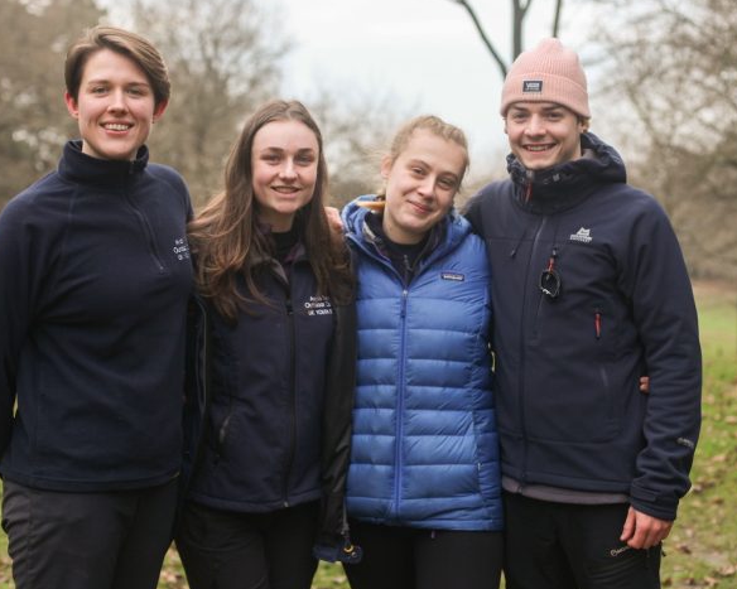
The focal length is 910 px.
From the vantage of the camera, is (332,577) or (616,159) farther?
(332,577)

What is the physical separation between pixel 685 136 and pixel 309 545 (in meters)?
15.2

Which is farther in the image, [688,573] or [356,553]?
[688,573]

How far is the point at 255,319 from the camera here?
3460 millimetres

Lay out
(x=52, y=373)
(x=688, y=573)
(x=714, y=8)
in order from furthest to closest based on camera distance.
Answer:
1. (x=714, y=8)
2. (x=688, y=573)
3. (x=52, y=373)

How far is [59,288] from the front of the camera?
3044mm

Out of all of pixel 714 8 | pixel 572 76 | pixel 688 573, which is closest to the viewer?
pixel 572 76

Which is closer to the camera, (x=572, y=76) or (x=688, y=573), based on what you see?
(x=572, y=76)

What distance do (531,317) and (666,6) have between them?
1290 centimetres

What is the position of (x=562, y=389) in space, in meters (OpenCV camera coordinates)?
(0.73, 0.36, 3.44)

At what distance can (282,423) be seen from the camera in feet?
11.3

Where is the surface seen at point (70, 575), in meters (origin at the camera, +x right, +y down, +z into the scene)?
(-1.00, 0.94, 3.02)

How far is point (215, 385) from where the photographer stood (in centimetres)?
346

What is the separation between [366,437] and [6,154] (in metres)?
26.5

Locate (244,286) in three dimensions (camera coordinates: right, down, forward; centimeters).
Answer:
(-48, -3, 351)

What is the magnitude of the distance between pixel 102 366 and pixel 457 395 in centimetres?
135

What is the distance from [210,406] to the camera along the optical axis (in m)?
3.46

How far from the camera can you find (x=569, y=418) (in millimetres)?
3428

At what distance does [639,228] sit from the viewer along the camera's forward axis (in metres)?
3.36

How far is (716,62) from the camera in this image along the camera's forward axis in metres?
14.2

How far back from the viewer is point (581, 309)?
3428mm

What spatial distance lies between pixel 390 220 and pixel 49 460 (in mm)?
1637

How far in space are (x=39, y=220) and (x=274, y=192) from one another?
0.94m
